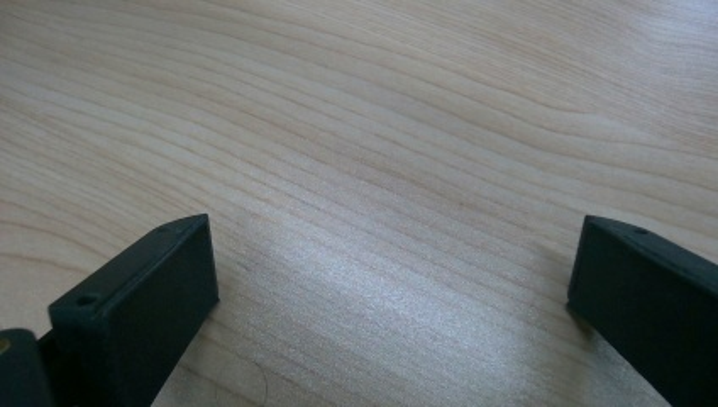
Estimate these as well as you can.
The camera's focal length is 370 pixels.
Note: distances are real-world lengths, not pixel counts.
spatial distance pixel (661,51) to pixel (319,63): 5 inches
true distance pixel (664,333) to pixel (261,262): 4 inches
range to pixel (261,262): 4 inches
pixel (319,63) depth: 5 inches
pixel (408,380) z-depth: 4 inches
